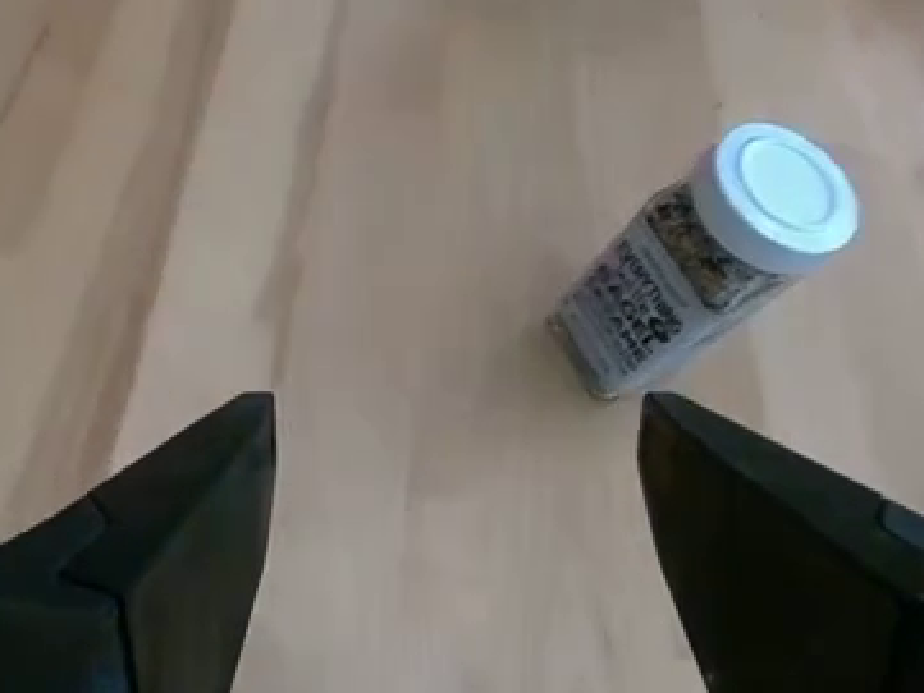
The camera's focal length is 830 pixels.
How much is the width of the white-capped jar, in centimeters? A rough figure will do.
4
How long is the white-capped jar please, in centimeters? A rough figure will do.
11
